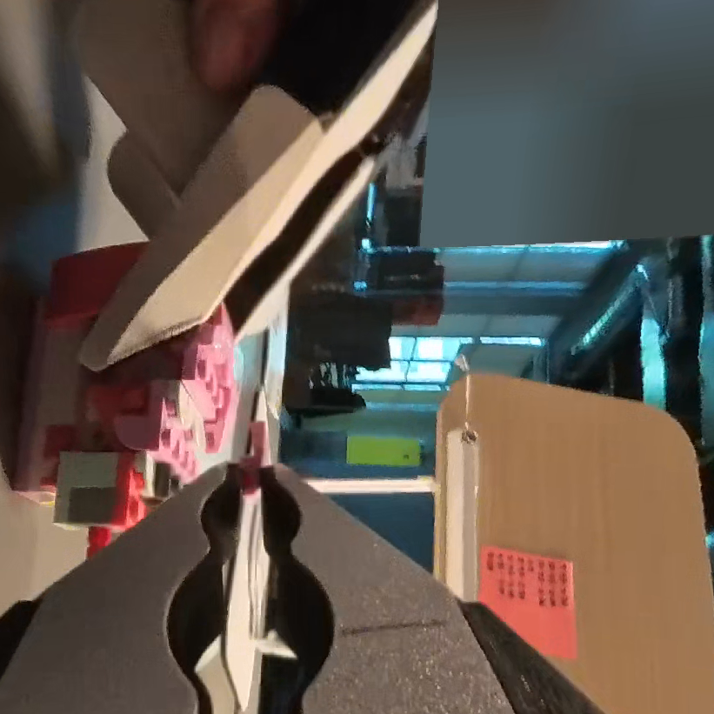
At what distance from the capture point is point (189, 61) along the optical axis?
0.529ft

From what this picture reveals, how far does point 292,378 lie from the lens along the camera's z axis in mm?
4716

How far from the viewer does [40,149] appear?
0.17 meters

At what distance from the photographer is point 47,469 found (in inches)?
5.83

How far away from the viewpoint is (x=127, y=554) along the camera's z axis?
0.319 feet

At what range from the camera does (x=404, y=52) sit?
0.17 meters

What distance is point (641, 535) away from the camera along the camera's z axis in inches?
23.57

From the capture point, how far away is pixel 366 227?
4.91 metres

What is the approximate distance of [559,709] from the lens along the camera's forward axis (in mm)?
76
